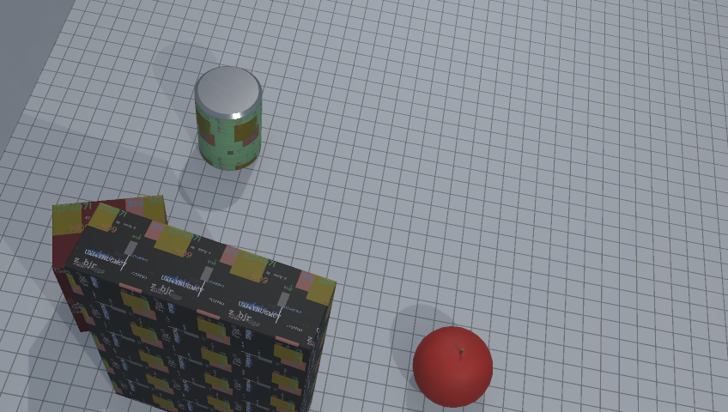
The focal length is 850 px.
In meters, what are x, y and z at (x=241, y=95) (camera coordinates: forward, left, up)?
(0.923, 0.134, 0.120)

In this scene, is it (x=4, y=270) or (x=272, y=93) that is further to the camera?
(x=272, y=93)

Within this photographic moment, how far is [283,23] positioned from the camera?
1.129 m

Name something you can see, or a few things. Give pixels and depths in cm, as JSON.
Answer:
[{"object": "box", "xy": [197, 318], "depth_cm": 60.9}, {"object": "can", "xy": [228, 117], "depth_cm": 91.0}]

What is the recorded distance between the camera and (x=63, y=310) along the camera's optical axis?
35.05 inches

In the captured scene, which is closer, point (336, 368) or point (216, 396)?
point (216, 396)

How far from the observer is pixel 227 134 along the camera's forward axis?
934 millimetres

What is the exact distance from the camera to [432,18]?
116.6cm

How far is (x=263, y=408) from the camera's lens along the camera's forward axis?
74.2cm

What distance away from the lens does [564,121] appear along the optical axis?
110.0 cm

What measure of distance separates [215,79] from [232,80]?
18 millimetres

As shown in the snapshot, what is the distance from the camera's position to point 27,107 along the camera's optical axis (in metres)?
1.013

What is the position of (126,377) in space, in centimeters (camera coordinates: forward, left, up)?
(79.0, 22.2, -16.0)

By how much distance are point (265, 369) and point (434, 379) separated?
23.5 centimetres

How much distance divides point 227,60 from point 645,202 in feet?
1.827

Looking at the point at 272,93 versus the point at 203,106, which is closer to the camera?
the point at 203,106

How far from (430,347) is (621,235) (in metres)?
0.318

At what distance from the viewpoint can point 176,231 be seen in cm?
63.1
